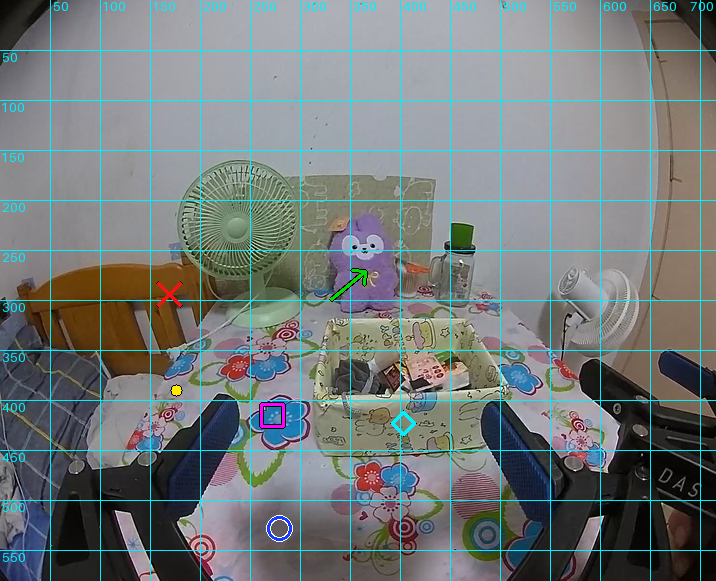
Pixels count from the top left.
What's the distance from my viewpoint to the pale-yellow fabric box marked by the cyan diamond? 255 mm
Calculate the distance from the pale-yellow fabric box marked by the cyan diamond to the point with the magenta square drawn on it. 185 mm
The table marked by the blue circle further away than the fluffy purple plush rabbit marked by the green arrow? no
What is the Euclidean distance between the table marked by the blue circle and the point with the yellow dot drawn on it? 278 mm
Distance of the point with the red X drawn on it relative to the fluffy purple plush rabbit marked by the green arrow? 512 mm
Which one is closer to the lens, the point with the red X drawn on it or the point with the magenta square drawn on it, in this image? the point with the magenta square drawn on it
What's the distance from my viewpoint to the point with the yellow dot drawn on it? 370 mm
